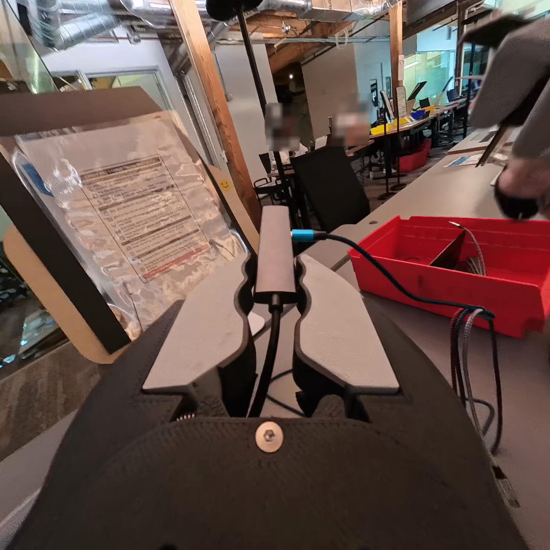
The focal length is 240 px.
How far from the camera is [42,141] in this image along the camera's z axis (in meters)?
0.318

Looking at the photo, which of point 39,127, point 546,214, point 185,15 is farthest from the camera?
point 185,15

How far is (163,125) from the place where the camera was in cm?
40.0

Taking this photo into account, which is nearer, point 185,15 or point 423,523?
point 423,523

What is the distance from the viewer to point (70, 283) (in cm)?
32.5

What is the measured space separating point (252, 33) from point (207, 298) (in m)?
6.022

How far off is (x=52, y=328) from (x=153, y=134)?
280.4cm

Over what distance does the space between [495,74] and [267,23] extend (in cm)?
605.7

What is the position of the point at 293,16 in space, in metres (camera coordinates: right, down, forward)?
(0.341, -4.765, 4.326)

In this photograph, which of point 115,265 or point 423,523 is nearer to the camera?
point 423,523

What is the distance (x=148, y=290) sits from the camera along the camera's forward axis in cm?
37.1

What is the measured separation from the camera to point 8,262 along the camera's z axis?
3808mm

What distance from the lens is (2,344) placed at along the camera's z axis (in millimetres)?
2653

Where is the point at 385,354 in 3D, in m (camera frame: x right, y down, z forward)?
(0.033, 0.024, 0.072)

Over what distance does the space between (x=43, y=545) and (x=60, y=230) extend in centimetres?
39.4

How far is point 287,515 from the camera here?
4.0 cm

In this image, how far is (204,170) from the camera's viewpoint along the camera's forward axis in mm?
435

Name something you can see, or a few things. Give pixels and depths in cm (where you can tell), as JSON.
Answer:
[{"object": "red bin", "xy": [452, 283], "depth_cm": 36.5}, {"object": "table", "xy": [422, 189], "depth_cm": 111.8}, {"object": "braided cable", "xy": [480, 253]}, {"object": "grey hub", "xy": [274, 250], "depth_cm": 13.3}, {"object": "blue-tipped cable", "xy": [303, 235]}]
